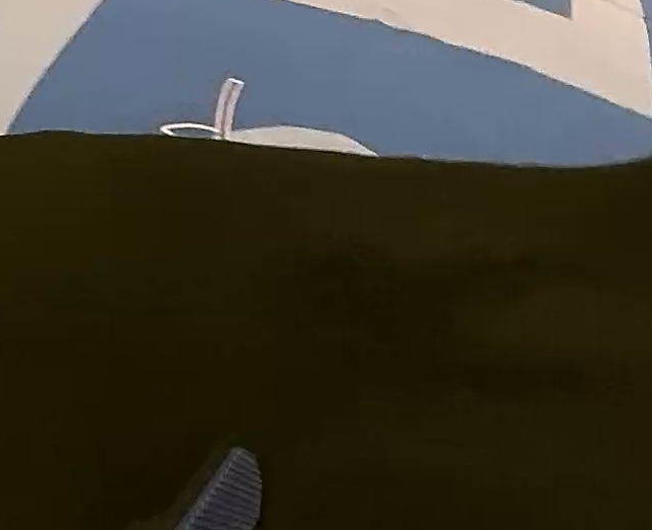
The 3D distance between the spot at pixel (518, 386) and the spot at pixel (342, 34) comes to 14.3 centimetres.
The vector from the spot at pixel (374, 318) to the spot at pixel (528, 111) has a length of 11.4 centimetres.
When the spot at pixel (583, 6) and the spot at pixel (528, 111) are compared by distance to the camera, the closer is the spot at pixel (528, 111).
